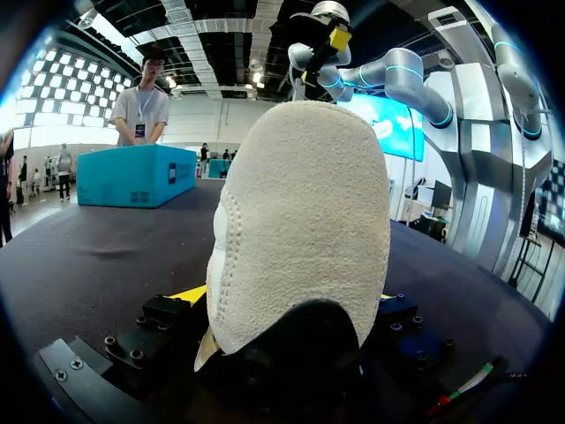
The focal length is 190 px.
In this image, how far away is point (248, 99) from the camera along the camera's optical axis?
20.270 ft

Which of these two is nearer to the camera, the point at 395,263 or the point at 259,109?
the point at 395,263

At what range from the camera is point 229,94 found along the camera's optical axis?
5932mm

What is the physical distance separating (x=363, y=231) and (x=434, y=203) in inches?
111.24

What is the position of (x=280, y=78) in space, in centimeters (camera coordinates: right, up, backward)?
(-3.5, 470.3, -510.7)

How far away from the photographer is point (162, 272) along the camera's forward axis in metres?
0.151

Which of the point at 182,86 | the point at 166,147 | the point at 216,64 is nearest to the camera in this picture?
the point at 166,147

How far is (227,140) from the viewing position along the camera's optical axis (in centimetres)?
632.8

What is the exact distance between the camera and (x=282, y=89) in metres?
5.981

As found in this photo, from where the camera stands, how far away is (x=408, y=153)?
151.3cm

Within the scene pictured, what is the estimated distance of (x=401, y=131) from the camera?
4.921ft

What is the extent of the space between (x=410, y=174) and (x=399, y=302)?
327.2 cm

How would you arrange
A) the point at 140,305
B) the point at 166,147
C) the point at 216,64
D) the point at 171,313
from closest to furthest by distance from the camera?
the point at 171,313
the point at 140,305
the point at 166,147
the point at 216,64

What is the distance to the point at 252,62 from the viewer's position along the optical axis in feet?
12.808

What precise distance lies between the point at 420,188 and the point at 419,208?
0.336 metres

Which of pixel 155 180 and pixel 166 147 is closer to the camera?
pixel 155 180

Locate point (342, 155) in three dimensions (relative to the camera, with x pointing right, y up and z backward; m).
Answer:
(0.018, 0.019, -0.053)

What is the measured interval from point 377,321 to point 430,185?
320.7 centimetres

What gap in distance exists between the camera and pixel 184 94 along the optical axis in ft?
17.863

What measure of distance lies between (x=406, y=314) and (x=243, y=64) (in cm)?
638.5

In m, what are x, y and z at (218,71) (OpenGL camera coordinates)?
(-2.013, 4.621, -4.416)

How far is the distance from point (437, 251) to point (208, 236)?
0.426 metres
